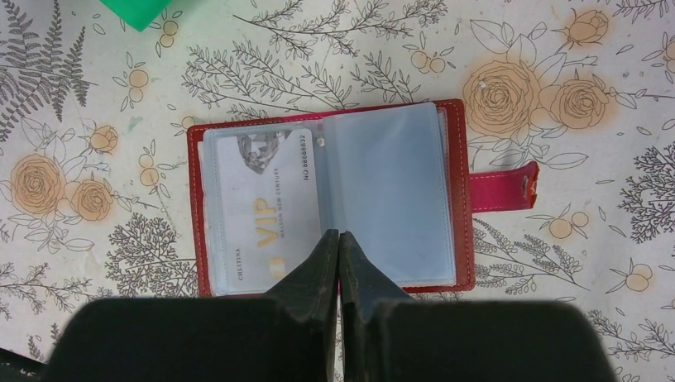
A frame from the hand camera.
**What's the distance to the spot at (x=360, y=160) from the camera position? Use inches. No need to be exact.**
Around 8 in.

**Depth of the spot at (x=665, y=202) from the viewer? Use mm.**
182 mm.

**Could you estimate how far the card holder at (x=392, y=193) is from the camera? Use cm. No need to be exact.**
The camera is 19 cm from the card holder at (x=392, y=193).

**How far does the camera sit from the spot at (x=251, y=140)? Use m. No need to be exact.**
Depth: 0.20 m.

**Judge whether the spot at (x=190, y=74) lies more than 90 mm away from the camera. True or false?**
True.

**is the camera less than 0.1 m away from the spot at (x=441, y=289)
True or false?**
False.

